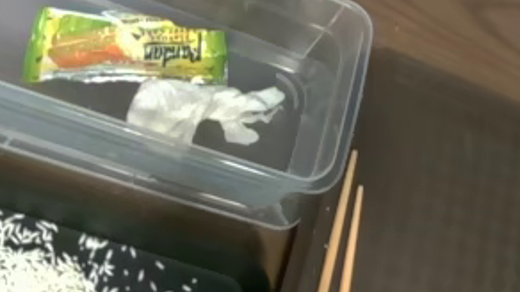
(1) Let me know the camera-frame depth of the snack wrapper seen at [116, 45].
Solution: around 40.9 cm
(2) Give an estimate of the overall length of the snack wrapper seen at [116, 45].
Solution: around 13.2 cm
